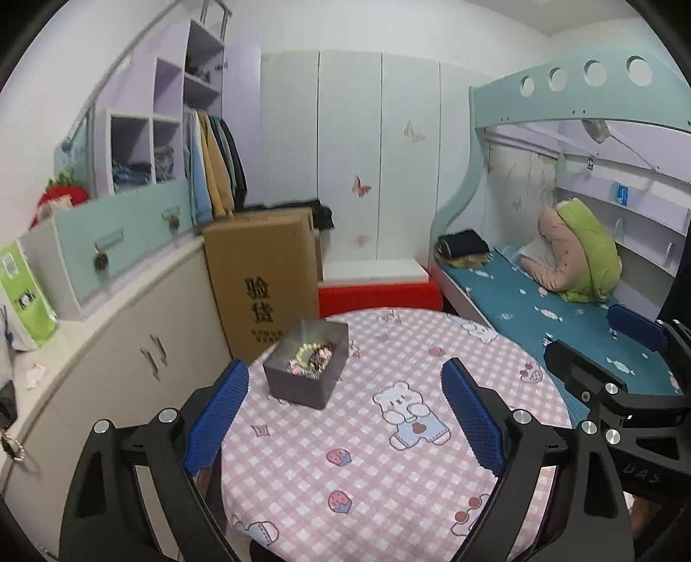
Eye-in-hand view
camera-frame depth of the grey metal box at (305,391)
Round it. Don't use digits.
thirty-six centimetres
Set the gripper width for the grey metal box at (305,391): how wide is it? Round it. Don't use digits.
eleven centimetres
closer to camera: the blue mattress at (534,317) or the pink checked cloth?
the pink checked cloth
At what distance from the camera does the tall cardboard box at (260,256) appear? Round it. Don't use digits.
one hundred three centimetres
